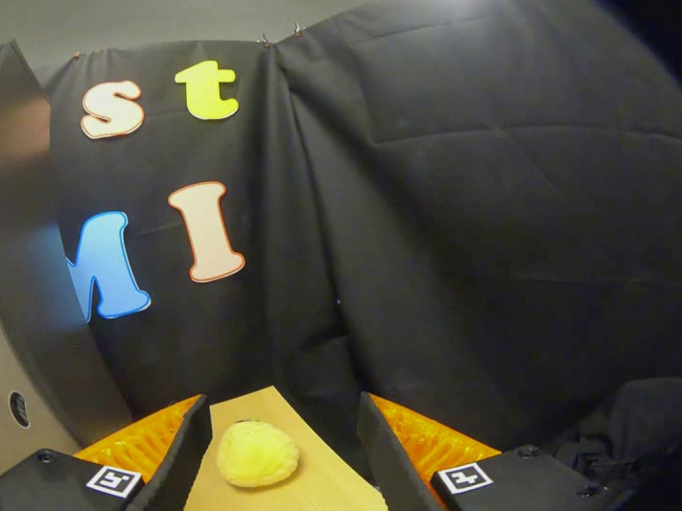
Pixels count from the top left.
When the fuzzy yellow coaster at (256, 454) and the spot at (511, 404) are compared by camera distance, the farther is the spot at (511, 404).
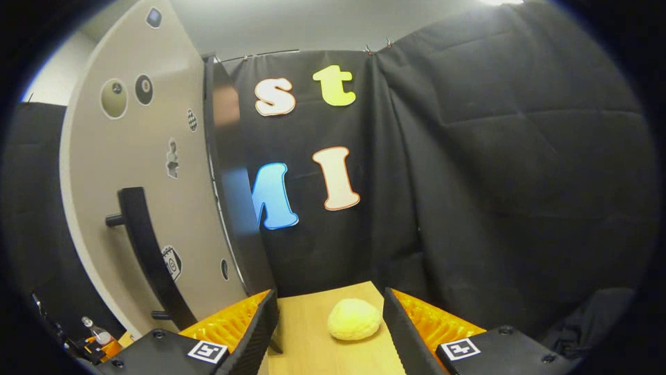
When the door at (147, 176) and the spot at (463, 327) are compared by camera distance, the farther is the door at (147, 176).
